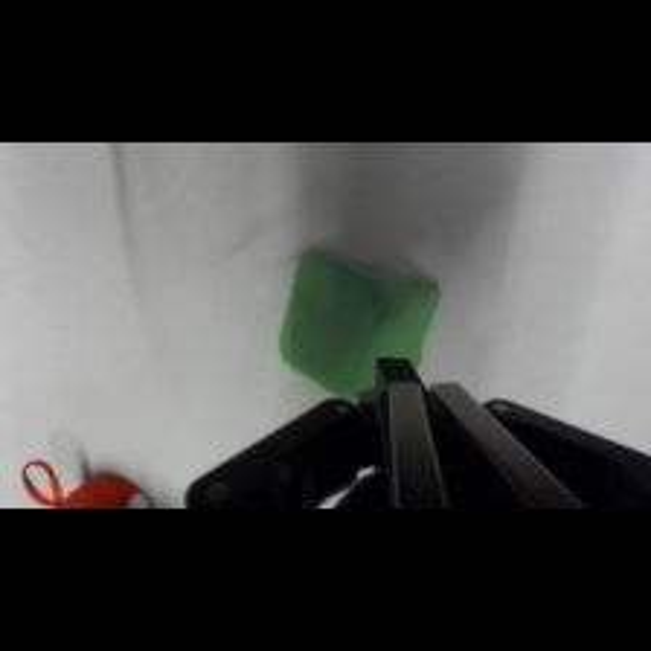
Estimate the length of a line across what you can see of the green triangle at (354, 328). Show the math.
Actual size ≈ 9.4 cm
Endpoints: (285, 311), (423, 346)
Size in pixels = √((423 - 285)² + (346 - 311)²) = 142 px
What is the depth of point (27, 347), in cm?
24.5
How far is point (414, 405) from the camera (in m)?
0.104
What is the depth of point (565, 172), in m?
0.225
